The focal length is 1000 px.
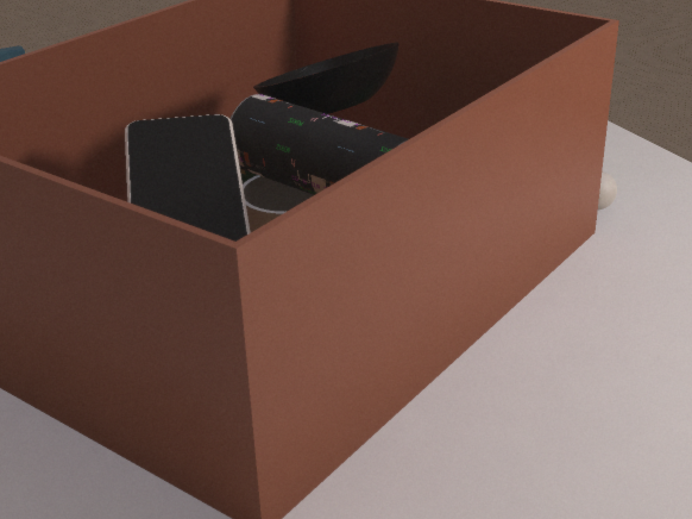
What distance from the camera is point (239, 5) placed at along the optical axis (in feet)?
2.69

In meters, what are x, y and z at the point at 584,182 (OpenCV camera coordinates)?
(0.177, -0.057, 0.741)

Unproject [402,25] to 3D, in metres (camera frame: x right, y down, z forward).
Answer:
(0.046, -0.190, 0.815)

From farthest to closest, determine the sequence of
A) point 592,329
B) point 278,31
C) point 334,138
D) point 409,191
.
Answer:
point 278,31
point 592,329
point 334,138
point 409,191

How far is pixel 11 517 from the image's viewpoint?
533mm

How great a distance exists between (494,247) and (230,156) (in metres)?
0.18

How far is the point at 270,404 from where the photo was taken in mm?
487

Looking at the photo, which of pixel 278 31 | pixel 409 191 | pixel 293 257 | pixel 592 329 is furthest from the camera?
pixel 278 31

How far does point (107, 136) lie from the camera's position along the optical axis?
74.6 cm

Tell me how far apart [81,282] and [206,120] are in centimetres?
18.0

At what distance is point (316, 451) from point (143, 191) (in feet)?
0.64

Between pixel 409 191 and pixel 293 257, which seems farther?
pixel 409 191

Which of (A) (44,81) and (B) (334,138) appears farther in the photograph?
(A) (44,81)

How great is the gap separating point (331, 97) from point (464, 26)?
0.16m

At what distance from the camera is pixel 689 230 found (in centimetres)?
79.0

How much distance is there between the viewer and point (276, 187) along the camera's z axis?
71.0 cm

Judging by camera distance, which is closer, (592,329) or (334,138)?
(334,138)

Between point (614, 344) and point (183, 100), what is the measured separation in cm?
38.4

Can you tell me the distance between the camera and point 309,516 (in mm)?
528

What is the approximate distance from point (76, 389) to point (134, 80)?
27.6 centimetres

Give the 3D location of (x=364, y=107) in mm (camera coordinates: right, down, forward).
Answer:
(16, -133, 876)

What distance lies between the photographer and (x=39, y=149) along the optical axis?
70.0 cm

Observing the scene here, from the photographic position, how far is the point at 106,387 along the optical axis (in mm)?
551
